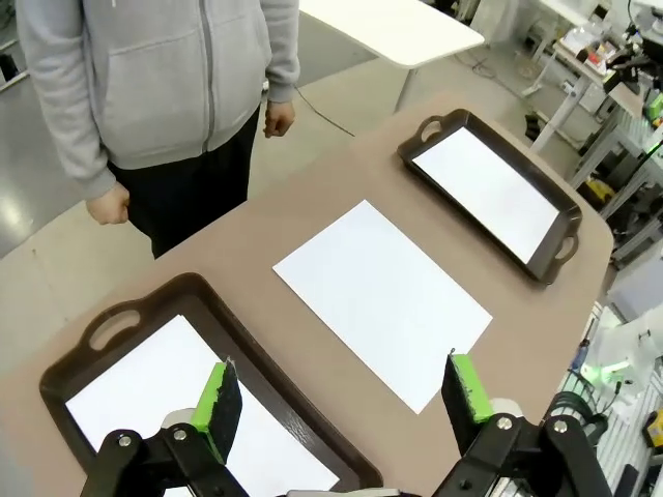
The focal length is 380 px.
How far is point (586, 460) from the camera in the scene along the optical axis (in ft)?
0.23

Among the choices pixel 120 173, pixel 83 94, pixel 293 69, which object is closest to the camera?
pixel 83 94

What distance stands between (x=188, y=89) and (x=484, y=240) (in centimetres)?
56.9

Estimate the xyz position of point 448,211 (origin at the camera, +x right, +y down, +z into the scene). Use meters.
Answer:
(0.221, -0.072, 0.668)

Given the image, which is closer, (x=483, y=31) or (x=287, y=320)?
(x=287, y=320)

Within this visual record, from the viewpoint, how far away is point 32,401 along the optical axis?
366 millimetres

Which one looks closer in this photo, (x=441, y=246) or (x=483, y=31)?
(x=441, y=246)

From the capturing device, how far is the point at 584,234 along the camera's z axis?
0.73 m

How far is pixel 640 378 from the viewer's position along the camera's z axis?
630 mm

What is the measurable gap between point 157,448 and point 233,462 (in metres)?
0.37

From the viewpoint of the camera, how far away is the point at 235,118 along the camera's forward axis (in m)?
0.64

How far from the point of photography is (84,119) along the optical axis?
1.531 ft

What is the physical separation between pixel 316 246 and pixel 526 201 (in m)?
0.48

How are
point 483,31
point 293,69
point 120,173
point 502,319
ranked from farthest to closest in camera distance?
point 483,31
point 293,69
point 120,173
point 502,319

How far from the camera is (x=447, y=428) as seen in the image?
1.534 feet

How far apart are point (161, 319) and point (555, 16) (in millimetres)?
5160

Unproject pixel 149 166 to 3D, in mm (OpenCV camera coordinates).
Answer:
(-326, -154, 620)

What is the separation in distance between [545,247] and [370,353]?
43.9 cm

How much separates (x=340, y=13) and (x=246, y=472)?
1.24m

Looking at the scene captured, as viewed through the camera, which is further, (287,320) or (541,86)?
(541,86)

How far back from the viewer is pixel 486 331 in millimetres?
557

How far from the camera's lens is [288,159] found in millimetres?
1873

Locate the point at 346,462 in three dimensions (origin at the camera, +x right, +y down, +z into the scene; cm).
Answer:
(2.3, 26.5, 41.8)
